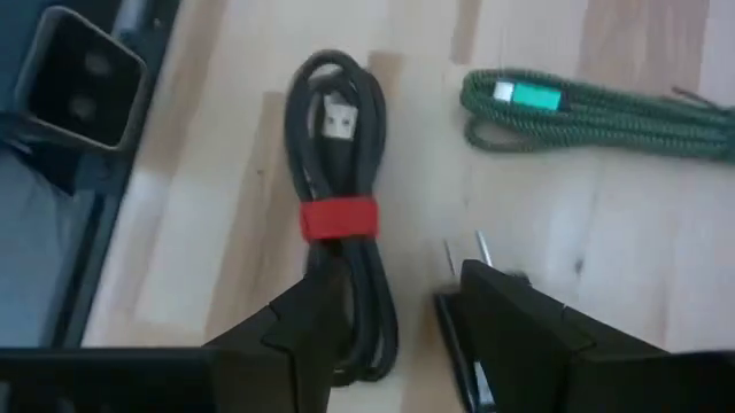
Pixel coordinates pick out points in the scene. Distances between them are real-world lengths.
line length pixel column 690, row 70 to pixel column 301, row 70 ... 6.2 in
pixel column 172, row 238 depth from viewpoint ... 6.5 in
viewer distance to pixel column 132, row 329 ... 6.4 in
pixel column 492, row 227 camera depth ... 5.9 in
est. distance pixel column 132, row 329 to pixel column 172, row 238 ... 1.7 in
